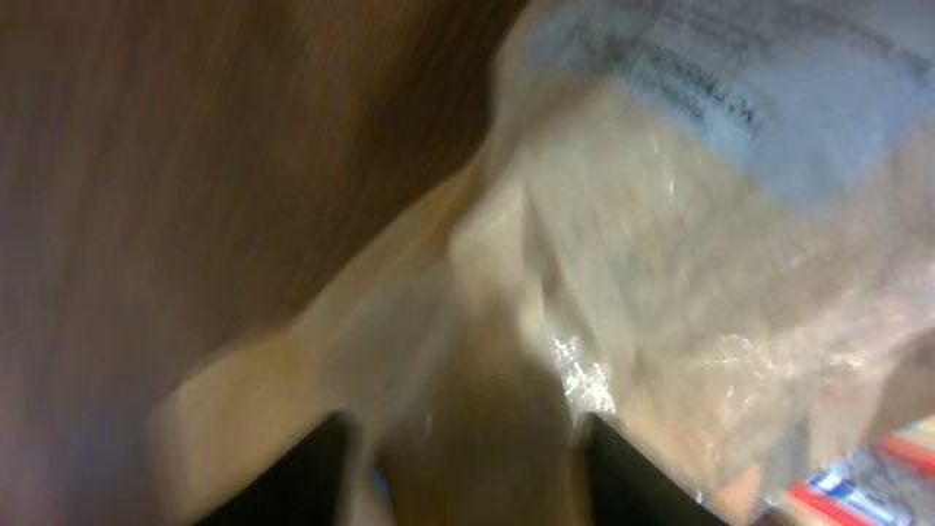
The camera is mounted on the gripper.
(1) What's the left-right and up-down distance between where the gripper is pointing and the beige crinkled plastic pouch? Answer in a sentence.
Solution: Move 6.5 centimetres to the right and 0.6 centimetres up.
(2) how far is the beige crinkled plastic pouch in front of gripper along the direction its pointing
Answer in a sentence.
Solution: I'd say 6.9 centimetres.
